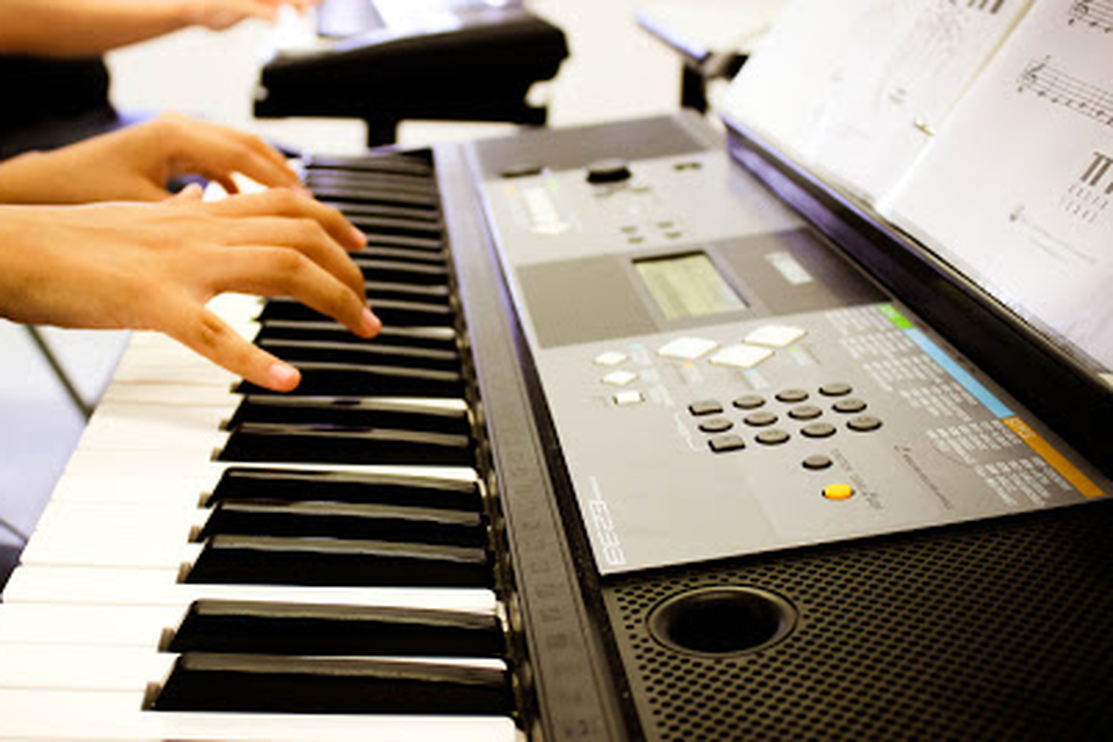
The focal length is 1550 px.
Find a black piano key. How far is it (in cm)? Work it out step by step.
Location: (330, 685)
Edge pixels: (164, 682), (510, 690)
Apparent size = √((510 - 164)² + (690 - 682)²) = 346 px
Physical size ≈ 8.2 cm
Depth = focal length × physical size / apparent size = 1550 × 8.2 / 346 = 36.7 cm
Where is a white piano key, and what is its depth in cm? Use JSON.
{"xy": [98, 665], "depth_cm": 37.6}
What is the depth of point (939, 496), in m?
0.394
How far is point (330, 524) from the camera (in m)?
0.418
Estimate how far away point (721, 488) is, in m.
0.407
